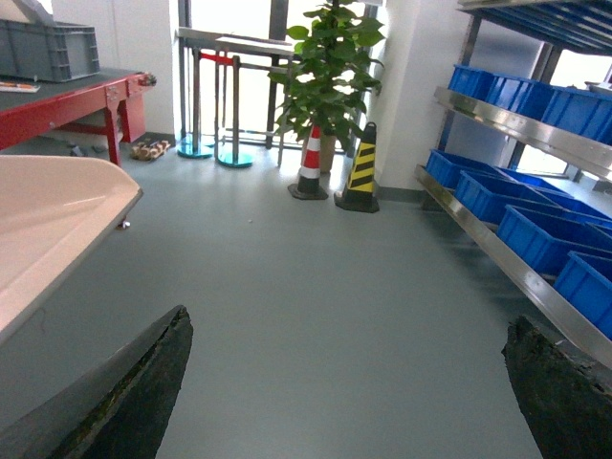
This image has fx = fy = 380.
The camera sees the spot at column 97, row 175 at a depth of 30 cm.
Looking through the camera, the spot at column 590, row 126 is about 147 cm away.
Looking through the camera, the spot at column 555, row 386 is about 8 cm away.
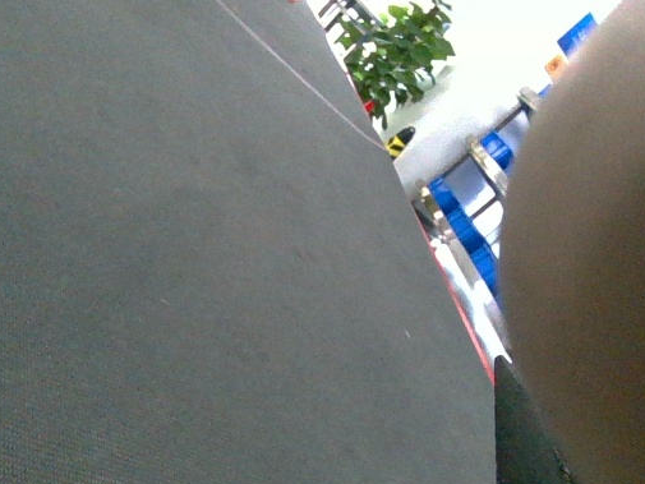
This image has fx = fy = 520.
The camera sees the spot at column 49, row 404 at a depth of 24 cm.
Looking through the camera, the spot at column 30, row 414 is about 23 cm away.
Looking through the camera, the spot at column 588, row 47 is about 8 cm away.
